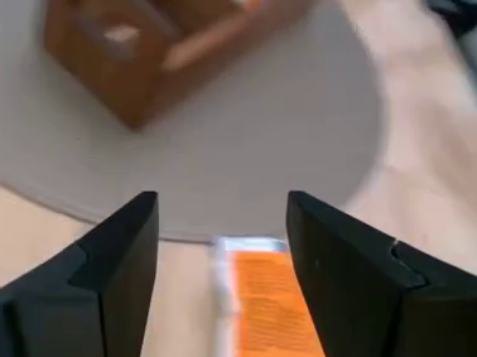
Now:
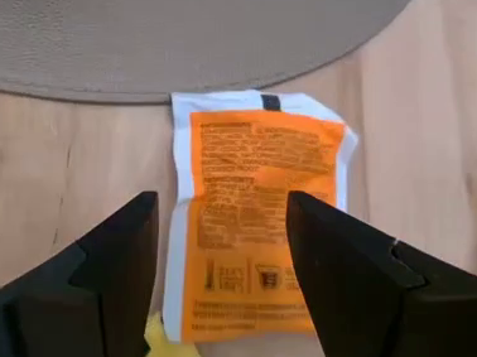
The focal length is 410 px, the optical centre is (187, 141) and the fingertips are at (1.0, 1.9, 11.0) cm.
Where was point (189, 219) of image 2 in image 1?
[234, 328]
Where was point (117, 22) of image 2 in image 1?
[177, 183]
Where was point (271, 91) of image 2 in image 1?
[284, 239]
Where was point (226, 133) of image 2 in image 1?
[257, 267]
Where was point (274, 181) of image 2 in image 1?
[292, 303]
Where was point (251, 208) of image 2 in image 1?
[278, 322]
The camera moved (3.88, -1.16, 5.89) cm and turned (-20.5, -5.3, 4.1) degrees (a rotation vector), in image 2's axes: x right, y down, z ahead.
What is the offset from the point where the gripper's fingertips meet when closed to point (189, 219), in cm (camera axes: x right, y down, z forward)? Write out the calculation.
Match in image 1: (234, 328)
Lens distortion: small
Corrected for the turn = (234, 328) rotated by (20.5, 5.3, -4.1) degrees = (275, 167)
Disparity in x = 275 - 189 = 86 px
Pixels from centre = 275 - 187 = 88 px
Depth = (focal length · move right - pixels from centre · move ahead) / disparity = (410 · 3.88 - 88 · 5.89) / 86 = (1590.8 - 518.32) / 86 = 1072.48 / 86 = 12.5 cm
Right of the camera = (x - centre x) · depth / focal length = (189 - 187) · 12.5 / 410 = 0.1 cm
Down from the camera = (y - centre y) · depth / focal length = (219 - 141) · 12.5 / 410 = 2.4 cm
From the fingertips = (right, down, depth) - fingertips = (0.1, 2.4, 12.5) - (1.0, 1.9, 11.0) = (-0.9, 0.5, 1.5) cm
Between the fingers? maybe
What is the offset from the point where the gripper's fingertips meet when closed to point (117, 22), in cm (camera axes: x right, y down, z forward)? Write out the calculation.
Match in image 1: (177, 183)
Lens distortion: small
Corrected for the turn = (177, 183) rotated by (20.5, 5.3, -4.1) degrees = (213, 33)
Disparity in x = 213 - 117 = 96 px
Pixels from centre = 213 - 187 = 26 px
Depth = (focal length · move right - pixels from centre · move ahead) / disparity = (410 · 3.88 - 26 · 5.89) / 96 = (1590.8 - 153.14) / 96 = 1437.66 / 96 = 15.0 cm
Right of the camera = (x - centre x) · depth / focal length = (117 - 187) · 15.0 / 410 = -2.6 cm
Down from the camera = (y - centre y) · depth / focal length = (22 - 141) · 15.0 / 410 = -4.4 cm
From the fingertips = (right, down, depth) - fingertips = (-2.6, -4.4, 15.0) - (1.0, 1.9, 11.0) = (-3.6, -6.3, 4.0) cm
Between the fingers? no
